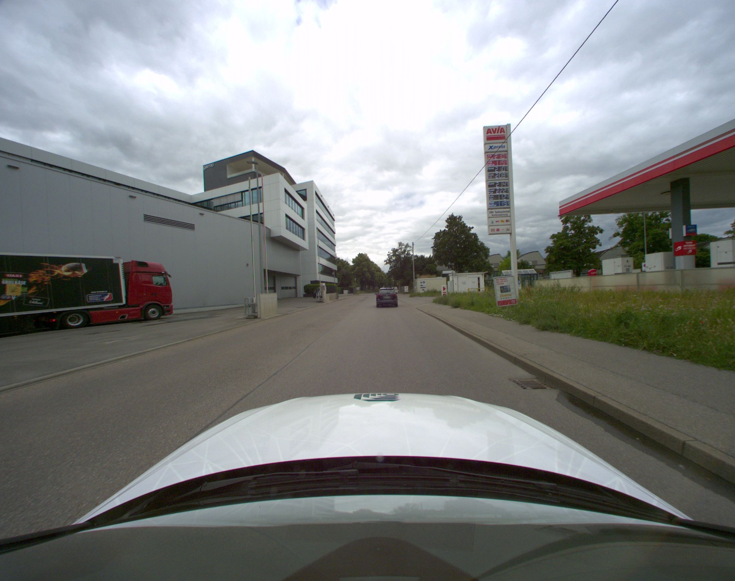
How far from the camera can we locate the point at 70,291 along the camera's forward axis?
573 inches

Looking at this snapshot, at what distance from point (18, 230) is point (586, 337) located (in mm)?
26985

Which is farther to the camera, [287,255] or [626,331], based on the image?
[287,255]

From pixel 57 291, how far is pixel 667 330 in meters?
23.5

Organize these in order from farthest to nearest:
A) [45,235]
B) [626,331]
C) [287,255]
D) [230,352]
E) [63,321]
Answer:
[287,255]
[45,235]
[63,321]
[230,352]
[626,331]

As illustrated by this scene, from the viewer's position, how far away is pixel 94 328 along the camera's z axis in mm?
14383

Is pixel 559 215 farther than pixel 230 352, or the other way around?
pixel 559 215

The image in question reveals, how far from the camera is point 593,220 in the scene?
49798 millimetres

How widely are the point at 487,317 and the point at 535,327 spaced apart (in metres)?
2.97

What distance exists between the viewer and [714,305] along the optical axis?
527 cm

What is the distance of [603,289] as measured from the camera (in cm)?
1189

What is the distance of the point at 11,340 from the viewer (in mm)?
11340

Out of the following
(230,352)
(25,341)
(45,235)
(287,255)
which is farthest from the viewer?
(287,255)

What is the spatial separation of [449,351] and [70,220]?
24478 millimetres

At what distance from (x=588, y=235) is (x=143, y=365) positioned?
210 feet

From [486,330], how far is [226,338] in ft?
28.0

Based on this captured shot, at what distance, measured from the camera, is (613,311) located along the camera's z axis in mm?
6779

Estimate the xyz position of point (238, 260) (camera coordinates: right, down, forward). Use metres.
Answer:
(-14.41, -2.99, 29.42)

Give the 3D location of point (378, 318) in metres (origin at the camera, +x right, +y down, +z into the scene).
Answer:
(0.32, 1.50, 13.98)

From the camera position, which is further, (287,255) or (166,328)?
(287,255)

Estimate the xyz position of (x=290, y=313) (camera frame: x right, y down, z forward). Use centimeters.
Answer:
(-585, 171, 1964)

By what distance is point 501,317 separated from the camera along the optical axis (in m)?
10.5

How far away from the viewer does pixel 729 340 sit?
4.06 meters
